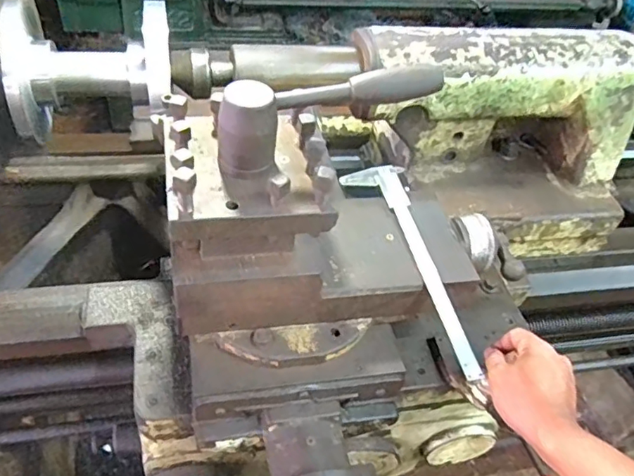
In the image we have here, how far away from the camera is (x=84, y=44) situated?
197.1 centimetres

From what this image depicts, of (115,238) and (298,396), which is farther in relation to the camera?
(115,238)

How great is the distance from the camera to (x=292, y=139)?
1.695 ft

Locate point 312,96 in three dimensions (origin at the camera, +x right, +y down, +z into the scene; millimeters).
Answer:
(-4, -115, 446)

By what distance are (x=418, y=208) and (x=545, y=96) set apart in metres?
0.27

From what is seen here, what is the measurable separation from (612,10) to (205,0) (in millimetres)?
1772

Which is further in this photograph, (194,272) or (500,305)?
(500,305)

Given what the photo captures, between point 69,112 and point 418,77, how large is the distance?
228.1 cm

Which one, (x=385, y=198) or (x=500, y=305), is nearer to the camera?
(x=385, y=198)

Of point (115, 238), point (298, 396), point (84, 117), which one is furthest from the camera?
point (84, 117)

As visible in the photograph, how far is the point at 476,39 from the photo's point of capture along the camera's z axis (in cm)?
71.6

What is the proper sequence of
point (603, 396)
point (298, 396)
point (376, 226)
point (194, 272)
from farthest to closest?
point (603, 396), point (376, 226), point (298, 396), point (194, 272)

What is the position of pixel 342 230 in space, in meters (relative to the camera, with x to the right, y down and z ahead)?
(0.027, -0.008, 0.600)

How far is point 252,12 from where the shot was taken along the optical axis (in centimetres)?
208.6

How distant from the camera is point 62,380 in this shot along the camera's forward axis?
747 mm

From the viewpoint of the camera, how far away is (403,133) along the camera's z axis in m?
0.77

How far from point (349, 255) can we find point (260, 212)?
0.16 metres

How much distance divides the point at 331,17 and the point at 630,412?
5.807 feet

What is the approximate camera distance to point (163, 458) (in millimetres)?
619

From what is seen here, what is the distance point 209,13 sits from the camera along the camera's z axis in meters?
1.99

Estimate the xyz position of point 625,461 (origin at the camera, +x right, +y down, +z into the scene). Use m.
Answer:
(0.251, 0.182, 0.457)

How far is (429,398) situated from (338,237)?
0.730ft

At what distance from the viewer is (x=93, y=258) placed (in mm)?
994
